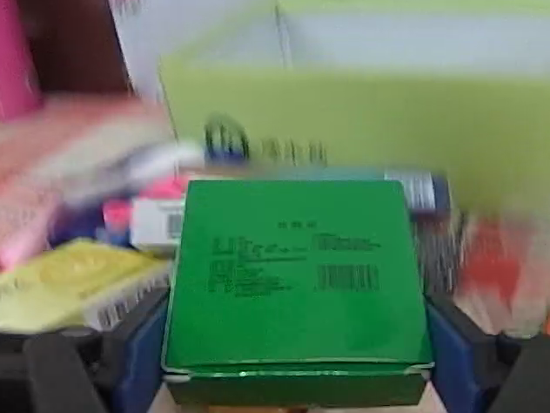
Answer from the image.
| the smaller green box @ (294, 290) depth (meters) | 0.130 |
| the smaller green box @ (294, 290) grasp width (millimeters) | 51 |
